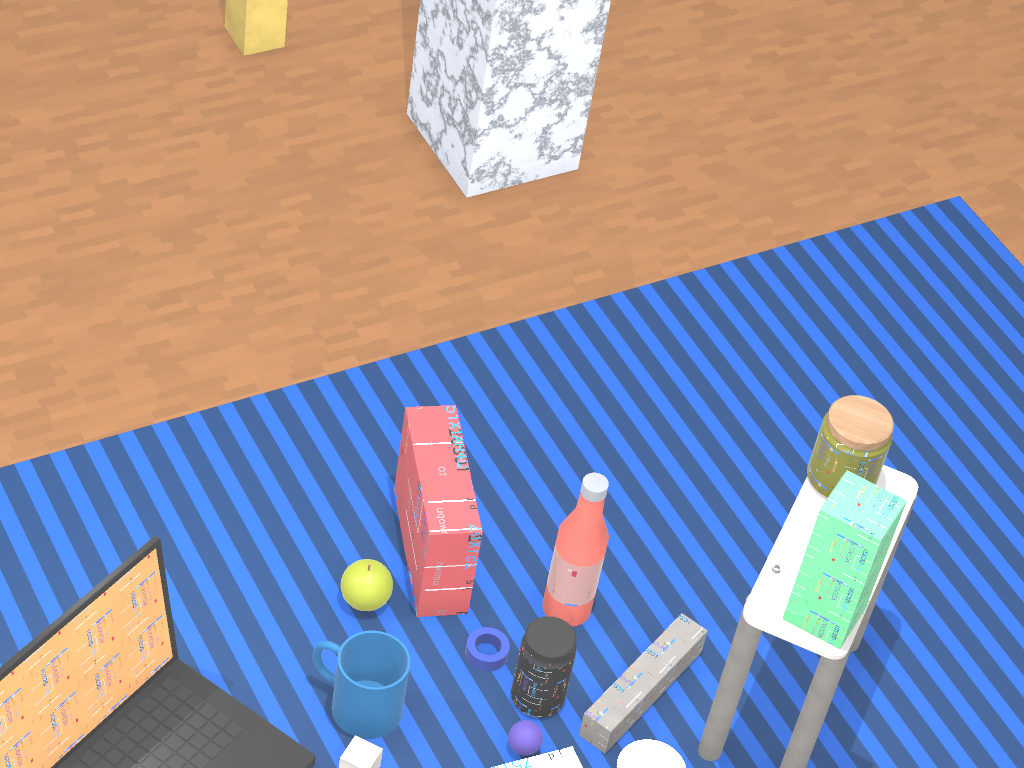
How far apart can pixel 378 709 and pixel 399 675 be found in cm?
6.5

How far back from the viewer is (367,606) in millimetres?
2729

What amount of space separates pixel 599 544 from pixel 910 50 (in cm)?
244.4

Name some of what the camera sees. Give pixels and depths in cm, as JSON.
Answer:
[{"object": "jar", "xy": [544, 666], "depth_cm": 260.8}]

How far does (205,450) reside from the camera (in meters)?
2.901

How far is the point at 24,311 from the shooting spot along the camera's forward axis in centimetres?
399.1

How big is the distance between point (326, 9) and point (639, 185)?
772mm

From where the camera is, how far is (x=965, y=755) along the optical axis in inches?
107.23

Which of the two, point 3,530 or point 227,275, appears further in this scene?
point 227,275

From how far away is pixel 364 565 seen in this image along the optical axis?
107.61 inches

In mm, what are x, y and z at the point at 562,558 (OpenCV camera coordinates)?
(59, 205, 2703)

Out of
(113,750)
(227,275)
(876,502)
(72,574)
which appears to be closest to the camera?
(876,502)

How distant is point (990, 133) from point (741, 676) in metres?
2.393

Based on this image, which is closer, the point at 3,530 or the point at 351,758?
the point at 351,758

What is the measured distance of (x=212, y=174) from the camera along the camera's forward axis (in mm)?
4295

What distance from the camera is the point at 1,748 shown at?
243.7 cm

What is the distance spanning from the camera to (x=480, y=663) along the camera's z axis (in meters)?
2.710

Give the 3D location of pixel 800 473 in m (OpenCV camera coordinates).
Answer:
(0.376, 0.117, 3.004)
